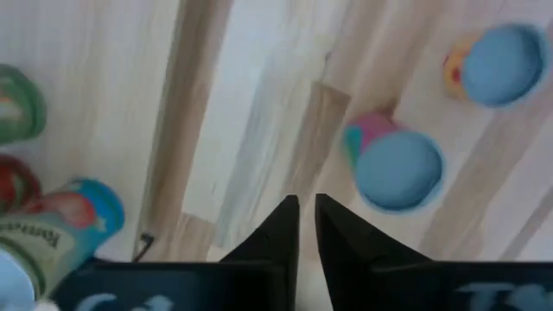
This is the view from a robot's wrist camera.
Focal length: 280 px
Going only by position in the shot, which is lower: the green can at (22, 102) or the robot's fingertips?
the robot's fingertips
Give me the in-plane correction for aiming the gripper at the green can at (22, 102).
22.0 centimetres left and 2.1 centimetres up
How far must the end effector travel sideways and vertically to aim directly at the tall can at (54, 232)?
17.6 centimetres left and 6.6 centimetres down
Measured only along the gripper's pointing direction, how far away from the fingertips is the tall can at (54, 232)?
7.6 centimetres
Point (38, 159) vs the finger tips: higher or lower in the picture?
higher
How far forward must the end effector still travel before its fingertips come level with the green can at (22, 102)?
13.1 centimetres
